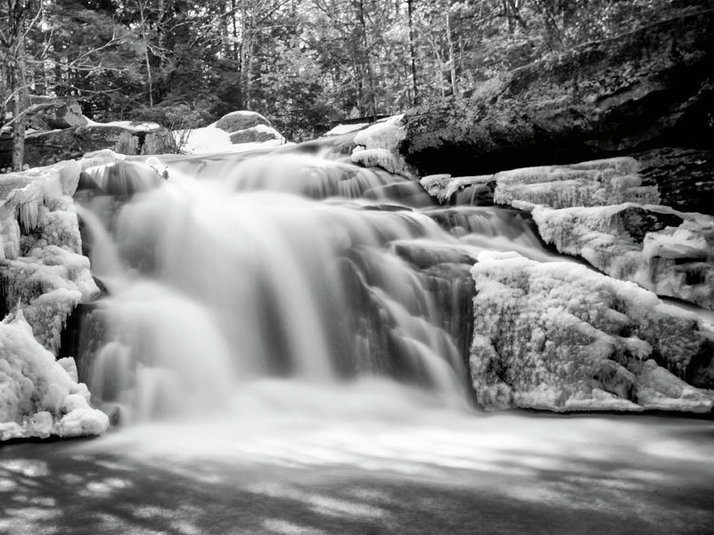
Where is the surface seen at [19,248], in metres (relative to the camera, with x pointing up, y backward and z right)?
(0.16, -4.91, -2.95)

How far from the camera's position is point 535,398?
4.10 m

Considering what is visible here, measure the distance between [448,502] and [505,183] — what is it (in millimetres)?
4863

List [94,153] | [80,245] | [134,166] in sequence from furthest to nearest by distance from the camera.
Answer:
[94,153] > [134,166] > [80,245]

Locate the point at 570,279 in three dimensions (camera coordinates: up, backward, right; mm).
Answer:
(-91, -4419, 1684)

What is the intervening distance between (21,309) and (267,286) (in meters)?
2.00

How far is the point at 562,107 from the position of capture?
21.2 feet

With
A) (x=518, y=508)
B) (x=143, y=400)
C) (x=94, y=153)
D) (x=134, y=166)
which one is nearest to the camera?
(x=518, y=508)

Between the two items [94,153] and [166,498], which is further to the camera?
[94,153]

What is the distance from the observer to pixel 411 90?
64.9ft

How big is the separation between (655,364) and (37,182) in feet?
18.3

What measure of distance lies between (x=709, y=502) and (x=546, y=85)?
525 centimetres

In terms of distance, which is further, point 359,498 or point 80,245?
point 80,245

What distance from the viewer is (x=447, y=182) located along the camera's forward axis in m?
7.30

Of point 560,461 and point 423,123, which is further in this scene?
point 423,123

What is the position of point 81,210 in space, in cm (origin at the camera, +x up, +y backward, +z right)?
(60, -590, -290)

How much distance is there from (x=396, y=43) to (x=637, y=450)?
57.0 feet

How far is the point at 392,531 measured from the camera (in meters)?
2.25

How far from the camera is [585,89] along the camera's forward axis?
20.8ft

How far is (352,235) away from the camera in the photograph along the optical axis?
5766 millimetres

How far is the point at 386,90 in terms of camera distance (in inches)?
794

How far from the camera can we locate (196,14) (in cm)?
1821

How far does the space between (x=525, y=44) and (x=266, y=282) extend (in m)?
9.07
